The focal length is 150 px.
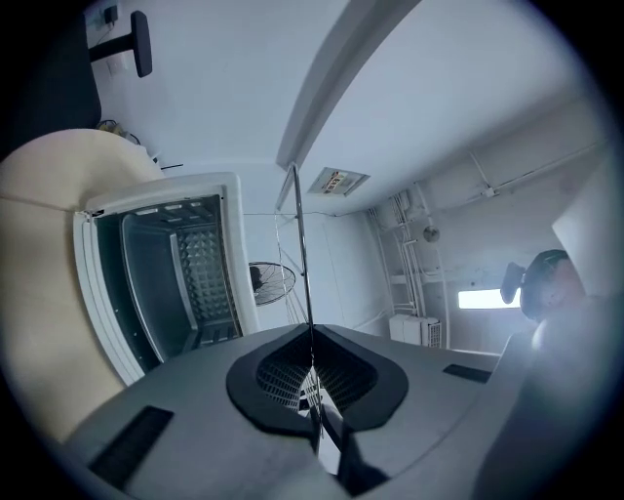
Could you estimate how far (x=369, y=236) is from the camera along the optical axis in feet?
7.942

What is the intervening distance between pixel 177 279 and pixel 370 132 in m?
1.273

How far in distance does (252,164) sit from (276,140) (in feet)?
0.988

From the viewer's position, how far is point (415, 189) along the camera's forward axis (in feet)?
5.603

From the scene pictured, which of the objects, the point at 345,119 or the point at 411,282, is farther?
the point at 411,282

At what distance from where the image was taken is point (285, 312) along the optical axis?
1652 mm

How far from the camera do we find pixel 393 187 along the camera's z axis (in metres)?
1.743

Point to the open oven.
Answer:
(165, 273)

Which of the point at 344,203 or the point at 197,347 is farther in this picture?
the point at 344,203

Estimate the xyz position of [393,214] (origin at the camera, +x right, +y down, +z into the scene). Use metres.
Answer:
(1.239, -0.528, 2.097)

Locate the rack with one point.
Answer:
[302,253]

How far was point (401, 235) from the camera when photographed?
80.83 inches

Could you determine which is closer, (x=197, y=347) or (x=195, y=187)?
(x=195, y=187)

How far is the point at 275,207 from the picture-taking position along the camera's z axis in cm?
175.7

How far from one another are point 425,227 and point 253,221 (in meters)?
2.230

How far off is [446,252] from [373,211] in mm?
1302

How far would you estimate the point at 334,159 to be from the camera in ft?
3.515

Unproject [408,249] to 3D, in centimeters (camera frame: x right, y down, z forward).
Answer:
(140.3, 2.0, 197.1)

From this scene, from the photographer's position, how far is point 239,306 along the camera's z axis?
187 millimetres
